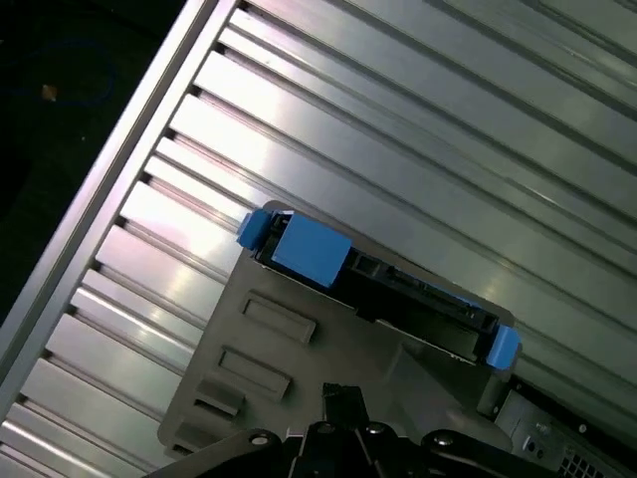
If you measured from the camera, would the point at (394, 175) or the point at (431, 325) be closer?
The point at (431, 325)
how far away is the point at (16, 87) from the camera in this shot
(in inches)
40.5 inches
Straight-line distance, the point at (16, 87) to the point at (394, 175), in inches?
46.3 inches
Estimate the distance between the camera and the point at (456, 412). (in inches)
6.9 inches
Guess how far the point at (144, 288) is from the lens. (in inches)
12.1 inches
